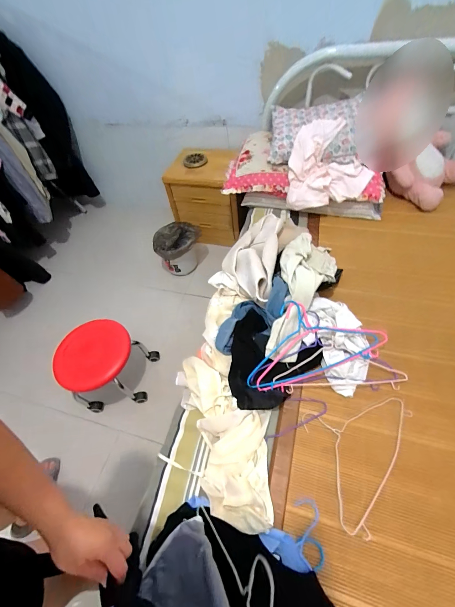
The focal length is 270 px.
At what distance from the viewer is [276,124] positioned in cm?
125.4

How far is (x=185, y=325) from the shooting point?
180.5 cm

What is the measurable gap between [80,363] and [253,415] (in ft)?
2.62

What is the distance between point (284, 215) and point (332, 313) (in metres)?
0.72

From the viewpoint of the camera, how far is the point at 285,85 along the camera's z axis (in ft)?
4.19

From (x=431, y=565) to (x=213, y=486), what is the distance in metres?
0.52

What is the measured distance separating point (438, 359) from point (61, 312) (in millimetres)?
2455

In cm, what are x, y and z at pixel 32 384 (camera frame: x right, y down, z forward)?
(-153.1, 63.2, 210.1)

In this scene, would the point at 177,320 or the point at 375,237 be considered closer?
the point at 375,237

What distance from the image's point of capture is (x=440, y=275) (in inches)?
42.66

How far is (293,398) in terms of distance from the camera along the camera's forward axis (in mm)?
853

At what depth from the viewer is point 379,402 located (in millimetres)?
822

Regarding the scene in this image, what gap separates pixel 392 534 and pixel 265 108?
174.9 centimetres

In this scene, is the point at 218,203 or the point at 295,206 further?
the point at 218,203

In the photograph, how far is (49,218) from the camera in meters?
1.94

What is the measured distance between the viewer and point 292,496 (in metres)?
0.71

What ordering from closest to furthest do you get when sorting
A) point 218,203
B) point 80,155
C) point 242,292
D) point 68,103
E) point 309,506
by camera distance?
1. point 309,506
2. point 242,292
3. point 218,203
4. point 68,103
5. point 80,155

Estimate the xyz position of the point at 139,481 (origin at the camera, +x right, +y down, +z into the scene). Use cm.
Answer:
(-37.3, 75.3, 113.5)

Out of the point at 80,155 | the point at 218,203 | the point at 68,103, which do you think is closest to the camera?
the point at 218,203

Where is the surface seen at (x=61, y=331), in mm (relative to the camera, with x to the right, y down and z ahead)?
(-1378, 235, 2223)

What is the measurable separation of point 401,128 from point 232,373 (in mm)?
1331

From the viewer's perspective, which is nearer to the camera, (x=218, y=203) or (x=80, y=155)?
(x=218, y=203)

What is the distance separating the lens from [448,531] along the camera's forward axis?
635 millimetres
